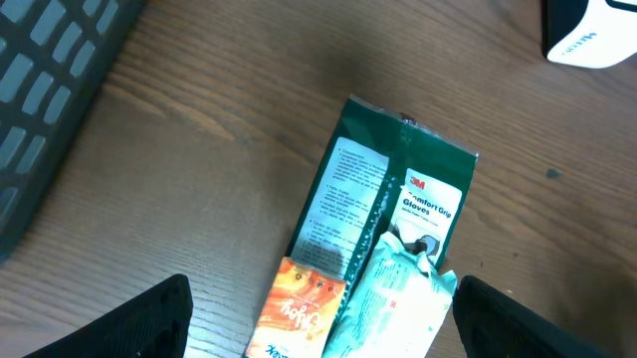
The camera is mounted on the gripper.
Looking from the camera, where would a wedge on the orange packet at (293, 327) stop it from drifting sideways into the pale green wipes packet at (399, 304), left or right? right
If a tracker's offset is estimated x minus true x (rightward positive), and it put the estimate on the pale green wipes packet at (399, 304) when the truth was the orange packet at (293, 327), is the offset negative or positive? positive
